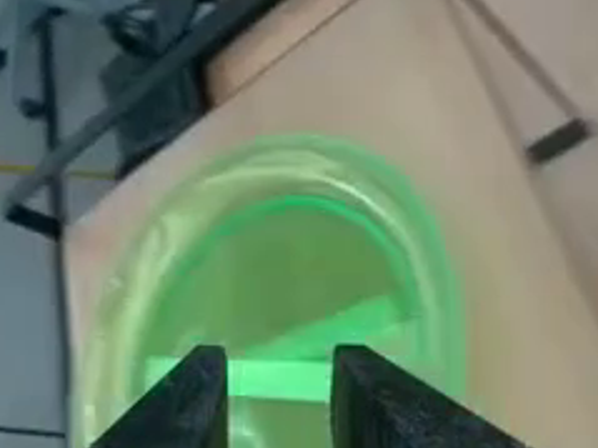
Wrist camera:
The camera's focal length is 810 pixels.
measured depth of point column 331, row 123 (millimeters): 285
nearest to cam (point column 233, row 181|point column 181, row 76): point column 233, row 181
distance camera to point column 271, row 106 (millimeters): 306
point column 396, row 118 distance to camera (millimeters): 269
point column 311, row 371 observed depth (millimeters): 250
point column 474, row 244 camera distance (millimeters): 236
